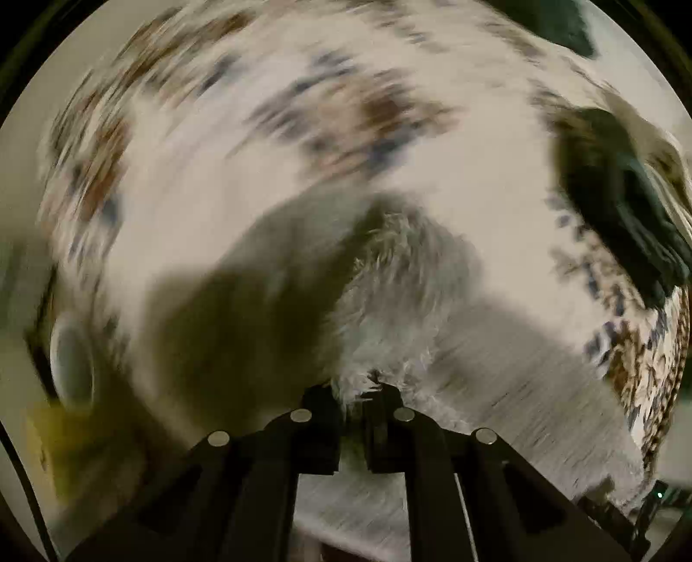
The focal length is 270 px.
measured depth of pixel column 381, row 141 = 20 cm
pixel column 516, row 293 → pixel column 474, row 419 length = 10 cm
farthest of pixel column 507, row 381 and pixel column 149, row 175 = pixel column 149, row 175
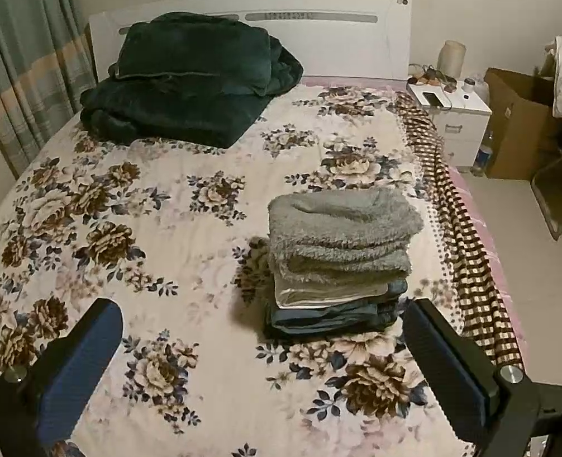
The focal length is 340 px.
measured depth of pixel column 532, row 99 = 172 cm
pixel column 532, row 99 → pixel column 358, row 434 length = 227 cm
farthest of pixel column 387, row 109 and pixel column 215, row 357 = pixel column 387, row 109
